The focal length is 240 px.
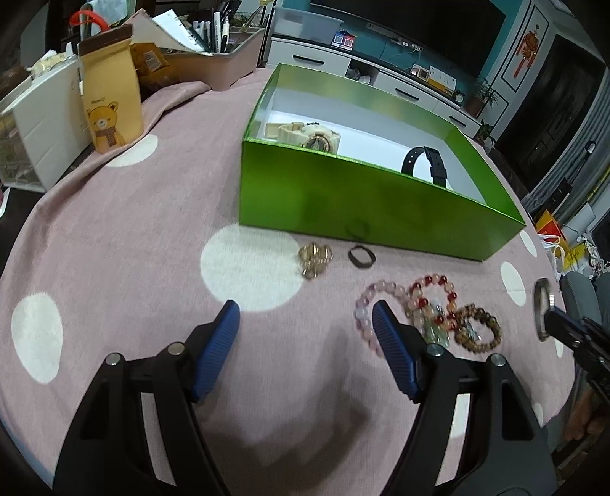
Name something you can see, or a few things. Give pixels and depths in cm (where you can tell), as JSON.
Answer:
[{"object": "pink bead bracelet", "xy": [376, 301]}, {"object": "dark ring", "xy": [361, 257]}, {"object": "gold brooch", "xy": [314, 257], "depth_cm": 15.3}, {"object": "bear-print paper bag", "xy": [111, 114]}, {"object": "brown bead bracelet", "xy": [478, 334]}, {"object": "cream watch", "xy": [309, 137], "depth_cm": 19.5}]

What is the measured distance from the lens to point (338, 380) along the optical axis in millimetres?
123

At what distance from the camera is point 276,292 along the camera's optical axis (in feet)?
0.481

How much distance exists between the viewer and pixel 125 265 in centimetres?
12.5

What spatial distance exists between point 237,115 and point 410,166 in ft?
0.716

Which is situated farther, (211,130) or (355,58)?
(355,58)

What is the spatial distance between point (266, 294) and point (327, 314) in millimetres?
41

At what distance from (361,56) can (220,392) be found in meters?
1.965

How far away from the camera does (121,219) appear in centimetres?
14.2

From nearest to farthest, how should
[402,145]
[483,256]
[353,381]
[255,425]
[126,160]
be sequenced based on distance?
[255,425] → [353,381] → [126,160] → [483,256] → [402,145]

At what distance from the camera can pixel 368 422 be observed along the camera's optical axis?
0.357 feet

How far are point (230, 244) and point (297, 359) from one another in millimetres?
88

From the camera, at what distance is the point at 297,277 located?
6.14 inches

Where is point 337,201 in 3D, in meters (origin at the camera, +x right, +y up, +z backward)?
(0.021, 0.026, -0.147)

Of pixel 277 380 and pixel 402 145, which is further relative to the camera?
pixel 402 145

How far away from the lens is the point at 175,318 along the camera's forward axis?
0.119 metres

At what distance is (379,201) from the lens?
14.6cm

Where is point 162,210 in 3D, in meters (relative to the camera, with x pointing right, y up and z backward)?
(-0.111, 0.024, -0.157)
